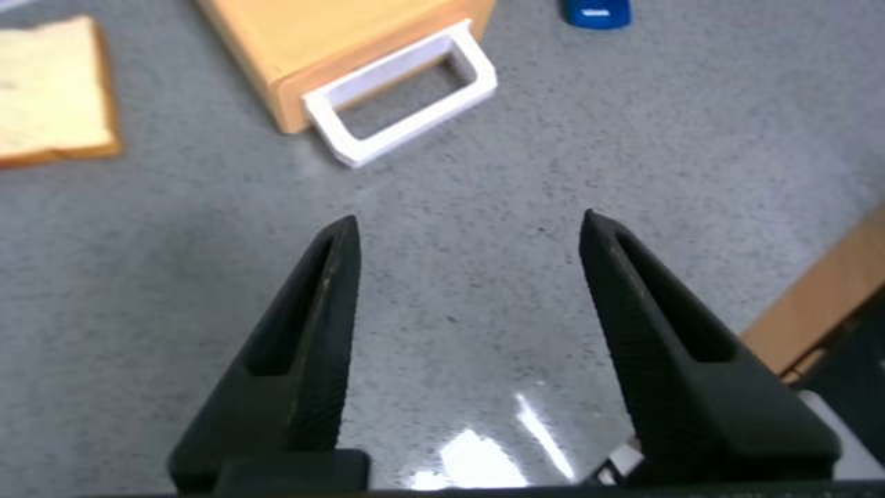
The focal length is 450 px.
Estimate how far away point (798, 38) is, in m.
0.490
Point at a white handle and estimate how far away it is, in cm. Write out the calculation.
Pixel: (452, 42)
Edge pixels: (384, 57), (422, 132)
Apparent span = sqrt((422 - 384)^2 + (132 - 57)^2) = 84 px
Real span: about 6.2 cm
Distance from the camera = focal length * real span / apparent span = 450 * 6.2 / 84 = 33.2 cm
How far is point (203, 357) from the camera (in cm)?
31.3
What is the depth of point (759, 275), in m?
0.408
